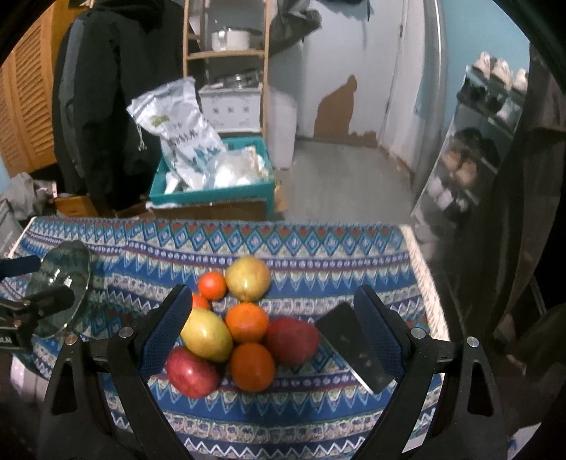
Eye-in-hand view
**What depth would a depth sensor at the camera report for the spot at pixel (294, 128) (centimeters)?**
108.3 centimetres

**What depth would a depth sensor at the camera report for the spot at pixel (263, 156) (centimeters)?**
67.6 centimetres

**What depth would a depth sensor at the camera report for the spot at pixel (323, 275) (centimeters)?**
37.7 centimetres

**What depth would a depth sensor at the camera report for the spot at pixel (427, 298) (centimeters)?**
31.0 centimetres

**What depth would a depth sensor at the camera report for the spot at pixel (290, 324) (centimeters)?**
26.0 centimetres

**What depth would a depth sensor at the camera report for the spot at pixel (415, 177) (centimeters)?**
118.4 centimetres

**Check whether the distance from the camera to the spot at pixel (341, 310) exceeds 40 centimetres. True or false?**
False

